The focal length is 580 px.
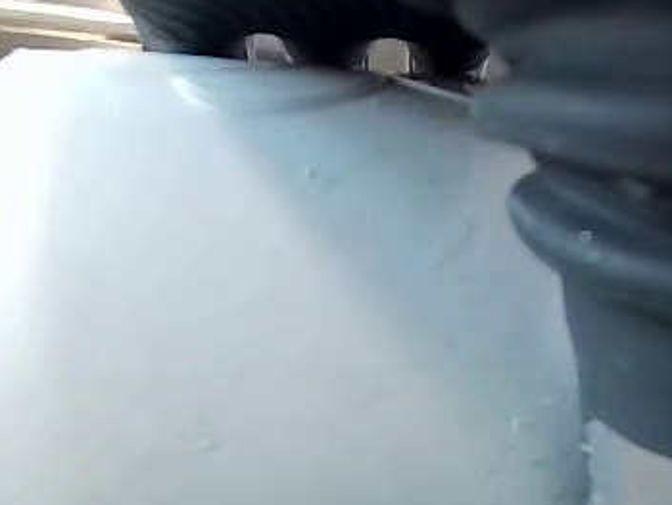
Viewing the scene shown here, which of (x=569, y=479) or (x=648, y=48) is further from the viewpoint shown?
(x=569, y=479)

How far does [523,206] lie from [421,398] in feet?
0.089

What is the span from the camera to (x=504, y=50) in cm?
5.9

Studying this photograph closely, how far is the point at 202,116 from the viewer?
0.078 metres

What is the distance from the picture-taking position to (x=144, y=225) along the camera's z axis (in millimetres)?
75

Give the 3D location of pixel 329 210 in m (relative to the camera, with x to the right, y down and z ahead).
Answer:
(-0.001, -0.005, 0.075)

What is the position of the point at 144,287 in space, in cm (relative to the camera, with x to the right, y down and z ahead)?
(-2.2, 0.4, 7.4)

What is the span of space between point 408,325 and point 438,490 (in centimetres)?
2.1

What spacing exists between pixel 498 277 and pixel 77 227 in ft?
0.170

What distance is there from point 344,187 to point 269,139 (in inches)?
0.45

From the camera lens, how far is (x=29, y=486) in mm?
71

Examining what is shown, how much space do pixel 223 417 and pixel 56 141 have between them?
39mm

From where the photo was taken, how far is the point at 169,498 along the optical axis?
0.071 m

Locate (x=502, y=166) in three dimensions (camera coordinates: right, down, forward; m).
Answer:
(0.023, -0.012, 0.079)

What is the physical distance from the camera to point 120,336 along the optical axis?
7.2cm

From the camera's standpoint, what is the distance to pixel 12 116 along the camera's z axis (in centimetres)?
7.9

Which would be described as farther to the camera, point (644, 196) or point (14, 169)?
point (14, 169)

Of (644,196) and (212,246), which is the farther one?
(212,246)

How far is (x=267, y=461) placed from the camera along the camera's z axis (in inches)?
2.79

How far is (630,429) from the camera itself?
0.200ft
